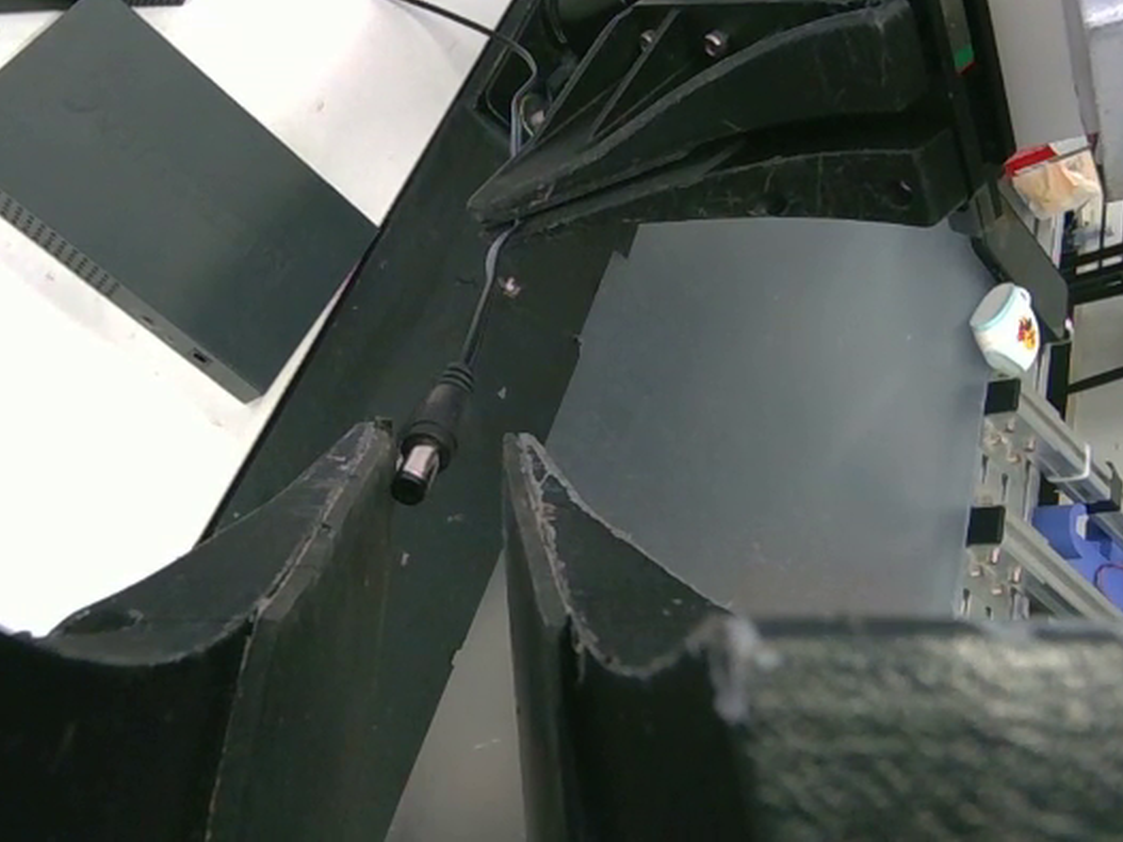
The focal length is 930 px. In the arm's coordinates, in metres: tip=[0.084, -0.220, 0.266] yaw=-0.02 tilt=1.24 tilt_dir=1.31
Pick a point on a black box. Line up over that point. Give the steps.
Black box: at (94, 143)
Where the gripper would land: (85, 535)
Gap right in the picture ≈ -0.019 m
Gap up in the picture ≈ 0.151 m
Picture right, in the arm's axes = (cos(yaw), sin(yaw)) = (cos(-0.02), sin(-0.02)) = (1.000, -0.020)
Picture up, in the arm's axes = (-sin(yaw), cos(yaw)) = (0.020, 1.000)
Move = gap right × picture right + gap up × picture up = -0.019 × (1.000, -0.020) + 0.151 × (0.020, 1.000) = (-0.016, 0.151) m
Goal = tip + move = (0.084, -0.220) + (-0.016, 0.151) = (0.068, -0.069) m
Length of the move = √((-0.016)² + 0.151²) = 0.152 m
Lined up already (within 0.02 m)? 0.152 ≥ 0.02, so no
